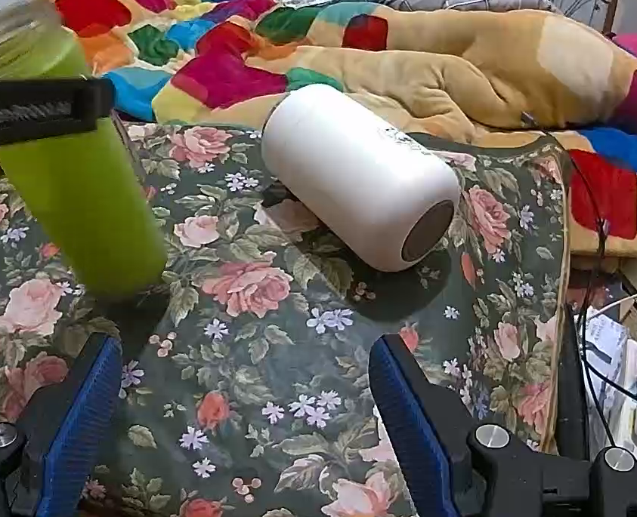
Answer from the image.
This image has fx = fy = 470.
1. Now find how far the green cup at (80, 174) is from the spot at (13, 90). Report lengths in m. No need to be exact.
Between the spot at (13, 90) and the green cup at (80, 174), the distance is 0.09 m.
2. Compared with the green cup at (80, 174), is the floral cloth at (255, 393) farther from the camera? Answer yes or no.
yes
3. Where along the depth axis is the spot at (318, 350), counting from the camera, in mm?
The z-distance from the camera to the spot at (318, 350) is 285 mm.
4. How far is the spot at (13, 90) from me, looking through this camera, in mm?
From the viewpoint of this photo, the spot at (13, 90) is 103 mm away.
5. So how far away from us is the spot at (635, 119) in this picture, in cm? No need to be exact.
The range from the camera to the spot at (635, 119) is 57 cm.
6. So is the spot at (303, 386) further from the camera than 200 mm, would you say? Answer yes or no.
yes
